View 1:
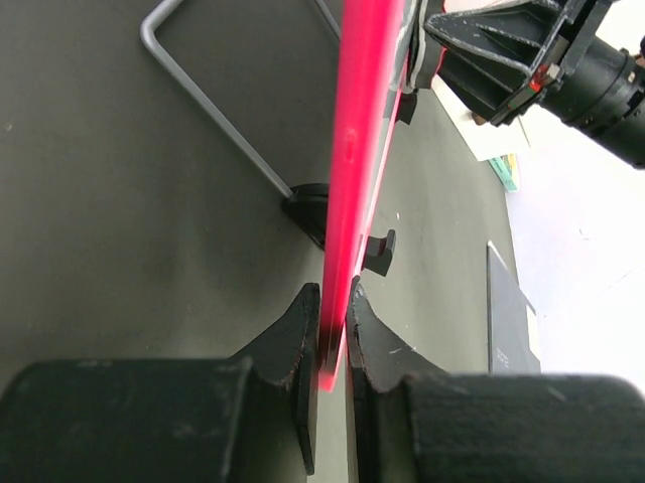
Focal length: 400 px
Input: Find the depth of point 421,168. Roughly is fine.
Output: 0.39 m
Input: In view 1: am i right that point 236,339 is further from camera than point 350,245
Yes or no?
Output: yes
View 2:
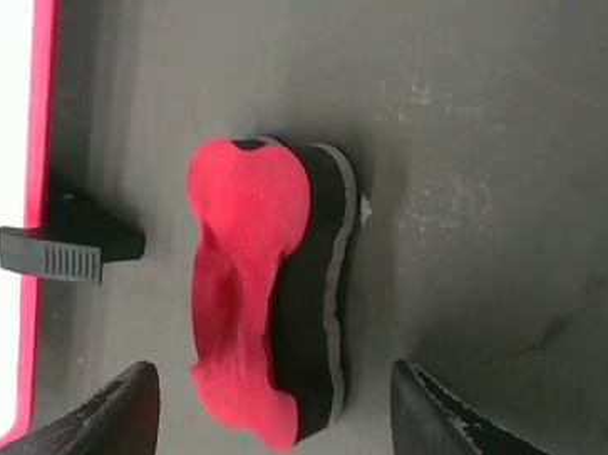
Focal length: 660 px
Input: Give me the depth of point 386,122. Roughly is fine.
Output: 0.15 m
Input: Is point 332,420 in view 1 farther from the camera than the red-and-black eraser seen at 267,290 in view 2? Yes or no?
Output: yes
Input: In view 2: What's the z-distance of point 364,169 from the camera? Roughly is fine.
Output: 0.15 m
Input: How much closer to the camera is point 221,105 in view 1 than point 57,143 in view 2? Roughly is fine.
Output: 0.05 m
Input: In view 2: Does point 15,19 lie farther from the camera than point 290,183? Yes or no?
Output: yes
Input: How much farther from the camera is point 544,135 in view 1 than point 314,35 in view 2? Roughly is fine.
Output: 0.39 m
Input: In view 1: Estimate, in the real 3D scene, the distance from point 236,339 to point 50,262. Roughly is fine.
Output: 0.08 m
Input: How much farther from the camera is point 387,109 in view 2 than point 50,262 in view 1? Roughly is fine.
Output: 0.03 m
